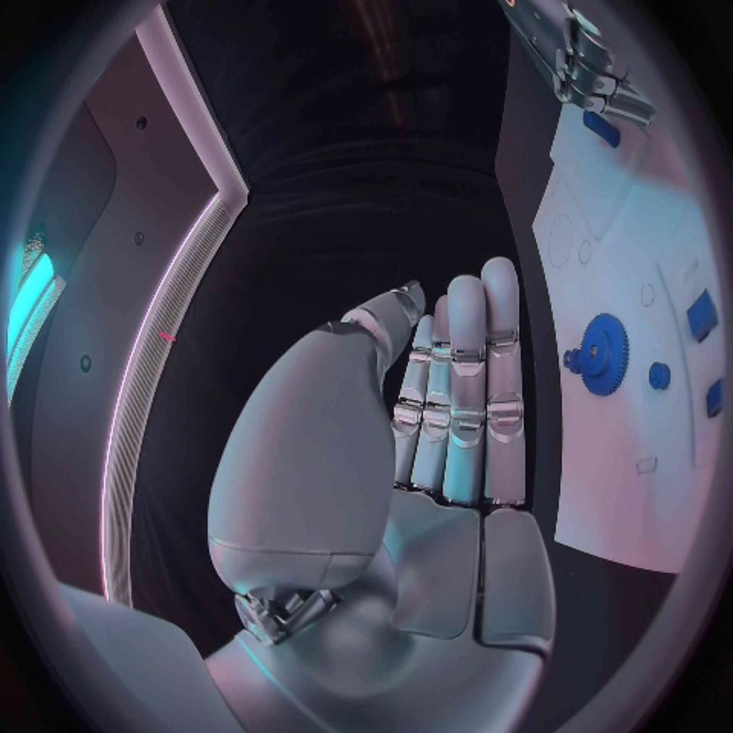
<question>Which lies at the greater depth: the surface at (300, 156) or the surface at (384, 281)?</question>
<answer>surface at (300, 156)</answer>
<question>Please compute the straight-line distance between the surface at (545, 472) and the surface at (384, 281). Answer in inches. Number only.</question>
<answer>26.7</answer>
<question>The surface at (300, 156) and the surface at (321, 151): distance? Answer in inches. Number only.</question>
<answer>6.7</answer>
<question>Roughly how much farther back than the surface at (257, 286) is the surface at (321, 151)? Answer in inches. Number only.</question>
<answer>5.6</answer>
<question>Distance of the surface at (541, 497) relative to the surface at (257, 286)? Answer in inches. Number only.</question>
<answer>44.5</answer>
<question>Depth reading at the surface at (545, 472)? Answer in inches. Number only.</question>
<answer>7.7</answer>
